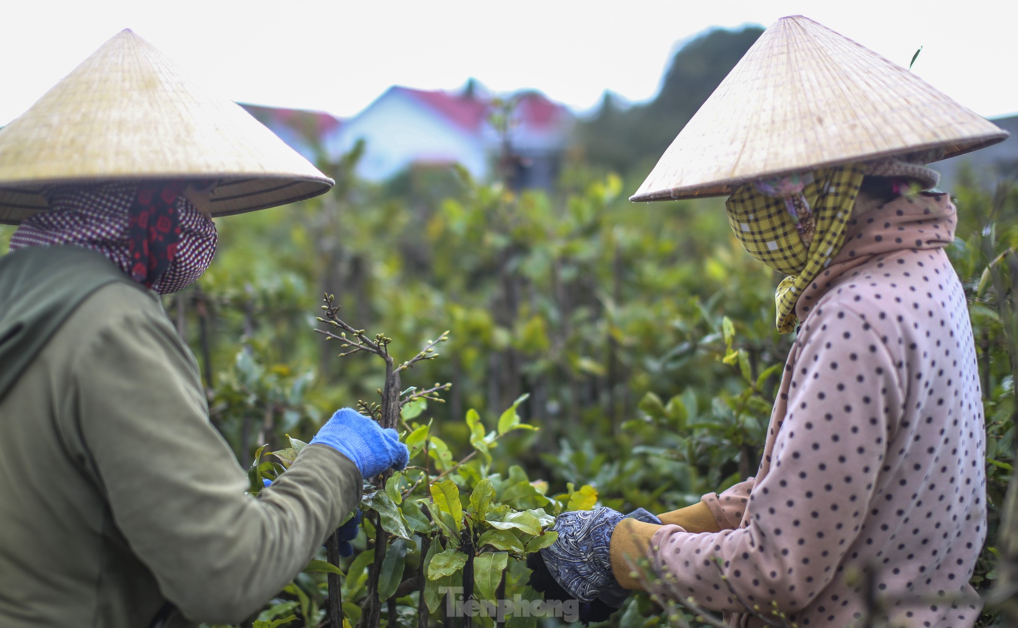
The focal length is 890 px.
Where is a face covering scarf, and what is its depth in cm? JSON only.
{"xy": [128, 231], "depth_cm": 95.1}
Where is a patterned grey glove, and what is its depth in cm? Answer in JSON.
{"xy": [589, 554], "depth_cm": 109.6}
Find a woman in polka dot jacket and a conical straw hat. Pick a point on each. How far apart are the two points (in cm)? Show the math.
Woman in polka dot jacket: pixel (844, 371), depth ~ 88.4 cm
Conical straw hat: pixel (808, 116), depth ~ 97.1 cm
Offset in the image plane ~ 27.4 cm
Depth offset = 97.1 - 88.4 = 8.7 cm
Distance = sqrt(offset in the image plane**2 + depth offset**2) = sqrt(27.4**2 + 8.7**2) = 28.7 cm
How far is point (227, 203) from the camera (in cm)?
124.1
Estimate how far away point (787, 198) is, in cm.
98.5
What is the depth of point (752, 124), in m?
1.00
